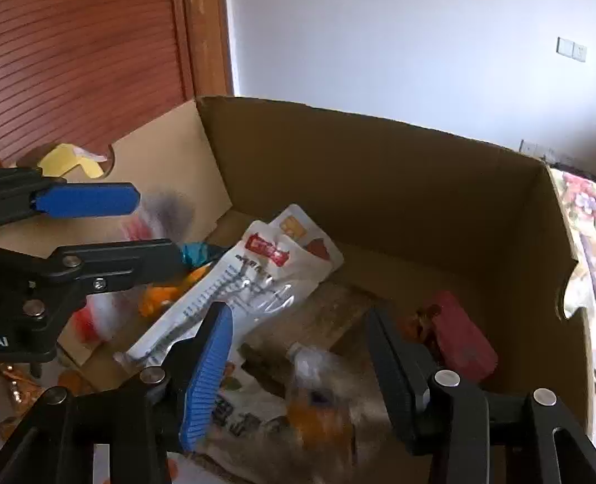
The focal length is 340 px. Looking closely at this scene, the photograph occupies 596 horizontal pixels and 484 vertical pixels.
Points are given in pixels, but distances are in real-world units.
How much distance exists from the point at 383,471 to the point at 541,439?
141 mm

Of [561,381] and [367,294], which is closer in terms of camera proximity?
[561,381]

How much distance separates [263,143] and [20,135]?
2.178 feet

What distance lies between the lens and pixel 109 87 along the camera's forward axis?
2.418ft

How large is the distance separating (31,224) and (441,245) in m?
0.300

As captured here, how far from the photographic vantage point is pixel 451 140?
0.212 metres

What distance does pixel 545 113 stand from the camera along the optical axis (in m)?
1.312

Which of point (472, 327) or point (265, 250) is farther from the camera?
point (265, 250)

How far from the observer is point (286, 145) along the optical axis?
27.6 centimetres

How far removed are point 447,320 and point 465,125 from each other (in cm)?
173.1

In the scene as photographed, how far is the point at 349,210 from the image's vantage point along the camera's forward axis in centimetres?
28.6

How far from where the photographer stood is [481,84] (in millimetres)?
1406

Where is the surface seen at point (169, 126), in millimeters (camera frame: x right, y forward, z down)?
(-110, 265, -97)

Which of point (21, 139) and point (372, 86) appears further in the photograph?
point (372, 86)

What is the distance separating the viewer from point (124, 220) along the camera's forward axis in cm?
23.8

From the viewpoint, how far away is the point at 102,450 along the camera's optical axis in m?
0.167

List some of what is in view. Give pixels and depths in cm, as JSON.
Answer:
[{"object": "orange-and-white pouch", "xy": [322, 416], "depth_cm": 17.0}]

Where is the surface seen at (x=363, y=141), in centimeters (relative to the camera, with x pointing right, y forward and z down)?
(4.9, 24.4, -7.4)
